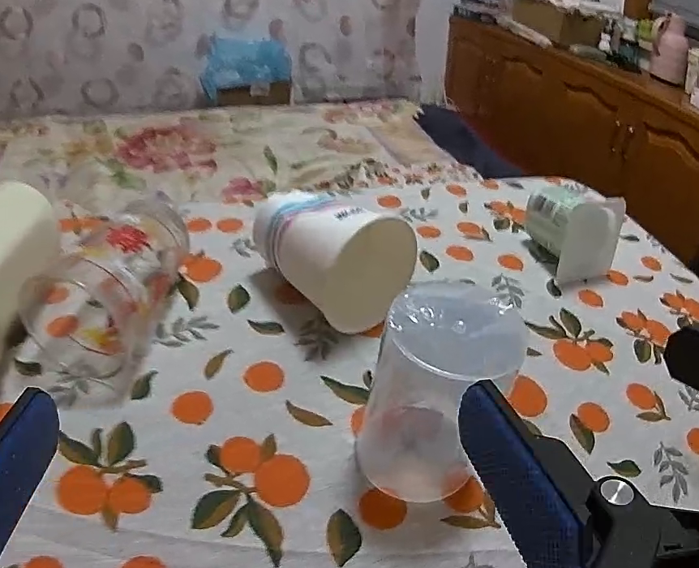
> Between the spot at pixel [610, 234] and the spot at pixel [332, 80], what's the distance? Give it in mm. Answer in JSON.
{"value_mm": 1992}
> Work out how far the spot at pixel [94, 151] is from the camera's viewpoint. Give it in mm. Answer in JSON.
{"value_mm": 1107}
> Range to the spot at pixel [607, 6]? Give it in mm. Answer in JSON.
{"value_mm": 1631}
> Range to the spot at pixel [332, 80]? Give it in mm. Answer in JSON.
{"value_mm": 2116}
> distance from the spot at pixel [516, 0] to the spot at pixel [607, 6]? Give it in mm. Answer in JSON.
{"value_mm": 407}
> closer to camera: the spot at pixel [238, 310] or the spot at pixel [148, 471]? Answer in JSON.
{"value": "spot at pixel [148, 471]"}
> What is the depth value of the spot at pixel [516, 0]? Give it in mm. Answer in JSON.
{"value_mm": 1709}
> What's the distance to the spot at pixel [610, 234] from the camera position? Give it in mm. Answer in JSON.
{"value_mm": 346}
